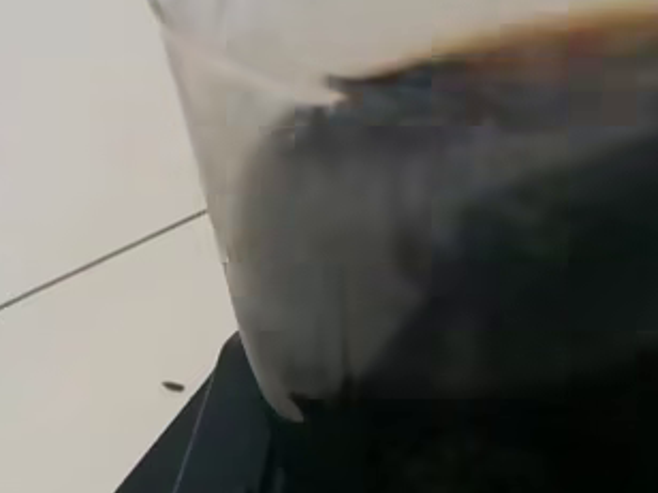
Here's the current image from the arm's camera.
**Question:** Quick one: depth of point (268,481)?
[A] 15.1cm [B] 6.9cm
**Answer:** [B]

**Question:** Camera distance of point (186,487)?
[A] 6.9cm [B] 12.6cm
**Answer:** [A]

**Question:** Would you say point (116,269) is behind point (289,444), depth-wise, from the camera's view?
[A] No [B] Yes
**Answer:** [B]

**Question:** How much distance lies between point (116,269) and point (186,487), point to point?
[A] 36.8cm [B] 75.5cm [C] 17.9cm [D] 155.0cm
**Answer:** [C]

